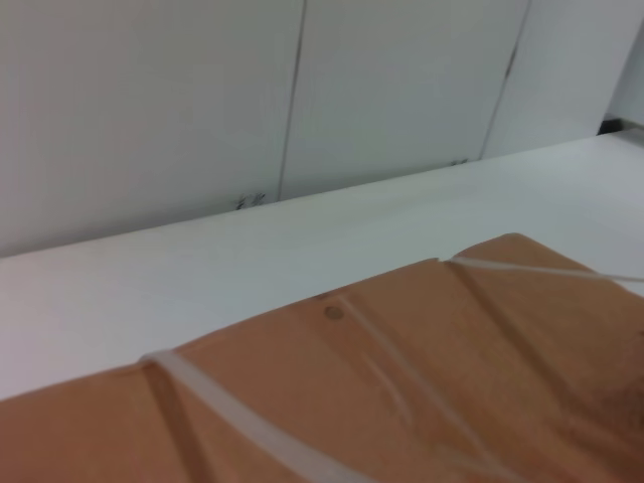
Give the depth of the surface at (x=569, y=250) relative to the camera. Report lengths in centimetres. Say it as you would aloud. Sixty-four centimetres
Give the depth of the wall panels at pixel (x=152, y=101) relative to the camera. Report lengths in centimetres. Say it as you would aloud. Fifty-one centimetres
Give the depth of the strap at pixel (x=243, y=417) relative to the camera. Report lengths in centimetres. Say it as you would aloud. Thirty-seven centimetres
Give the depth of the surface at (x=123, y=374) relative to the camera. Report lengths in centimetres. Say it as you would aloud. Thirty-nine centimetres
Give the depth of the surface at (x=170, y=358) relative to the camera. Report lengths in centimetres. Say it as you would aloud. Forty-one centimetres
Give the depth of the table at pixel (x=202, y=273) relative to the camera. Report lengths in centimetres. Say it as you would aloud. Fifty-one centimetres
